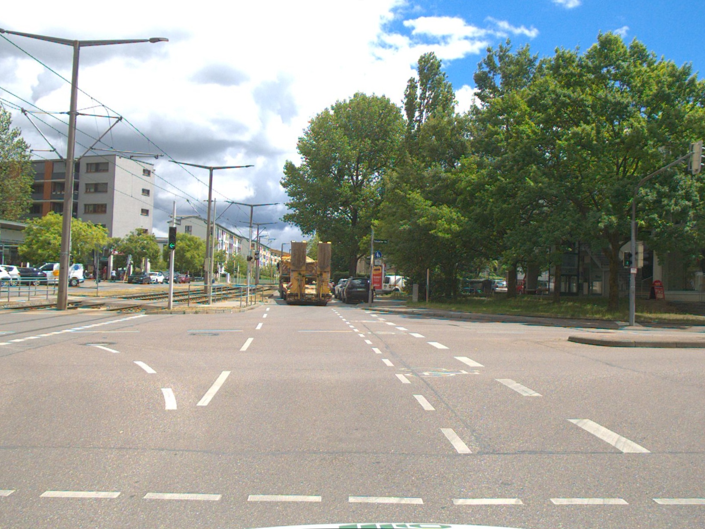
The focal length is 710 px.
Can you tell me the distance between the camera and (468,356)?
13582 millimetres

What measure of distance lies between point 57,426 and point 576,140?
2718cm

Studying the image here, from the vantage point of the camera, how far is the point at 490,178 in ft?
128

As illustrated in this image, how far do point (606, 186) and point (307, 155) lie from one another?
51195 millimetres

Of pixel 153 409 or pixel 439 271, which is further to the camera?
pixel 439 271

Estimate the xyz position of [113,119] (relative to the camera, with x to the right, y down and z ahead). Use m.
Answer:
(-8.97, -5.16, 26.69)

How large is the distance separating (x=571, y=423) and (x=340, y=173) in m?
73.3

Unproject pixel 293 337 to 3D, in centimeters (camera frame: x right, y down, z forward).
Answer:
(-146, 170, 1748)

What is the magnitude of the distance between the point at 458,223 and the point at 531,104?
7516mm

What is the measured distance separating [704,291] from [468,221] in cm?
1333

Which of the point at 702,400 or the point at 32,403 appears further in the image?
the point at 702,400

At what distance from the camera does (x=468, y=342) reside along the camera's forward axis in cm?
1651

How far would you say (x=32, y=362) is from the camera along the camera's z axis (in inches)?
461

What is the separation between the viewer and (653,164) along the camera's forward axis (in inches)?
1124

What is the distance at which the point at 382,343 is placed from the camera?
16.4 meters

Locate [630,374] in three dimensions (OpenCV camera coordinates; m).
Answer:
(4.38, 1.65, 11.18)

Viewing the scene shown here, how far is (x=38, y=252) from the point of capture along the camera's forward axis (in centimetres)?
6289

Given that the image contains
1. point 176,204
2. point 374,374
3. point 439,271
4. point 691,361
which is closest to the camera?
point 374,374

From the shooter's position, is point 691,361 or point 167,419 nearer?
point 167,419

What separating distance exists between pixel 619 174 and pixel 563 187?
11.4 ft

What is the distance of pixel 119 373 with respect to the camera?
35.2ft

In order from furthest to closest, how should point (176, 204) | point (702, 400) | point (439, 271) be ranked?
point (439, 271) → point (176, 204) → point (702, 400)

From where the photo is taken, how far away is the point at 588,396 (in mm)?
9086
